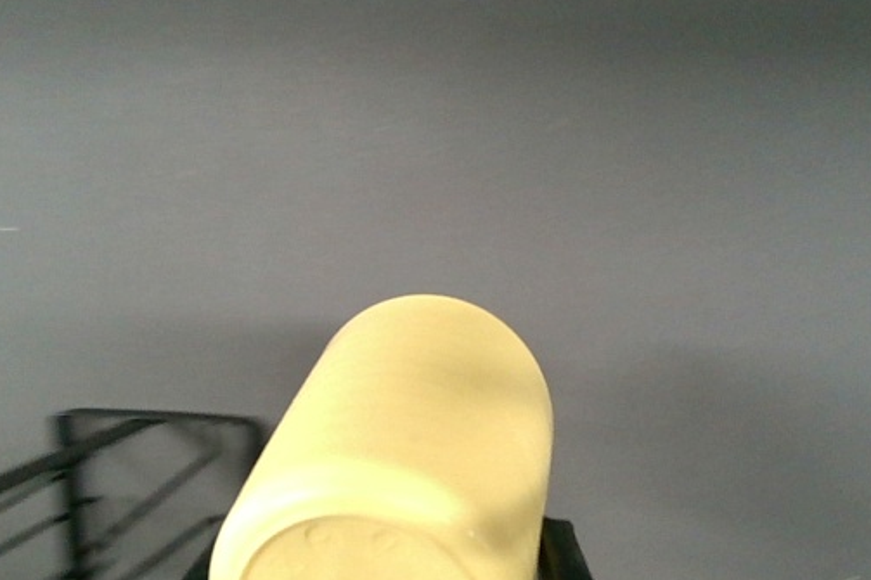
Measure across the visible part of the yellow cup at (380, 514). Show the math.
Physical size ≈ 5.4 cm
Endpoints: (239, 495), (538, 537)
Apparent size = √((538 - 239)² + (537 - 495)²) = 302 px
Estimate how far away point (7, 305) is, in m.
0.40
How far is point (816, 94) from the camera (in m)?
0.28
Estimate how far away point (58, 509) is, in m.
0.41
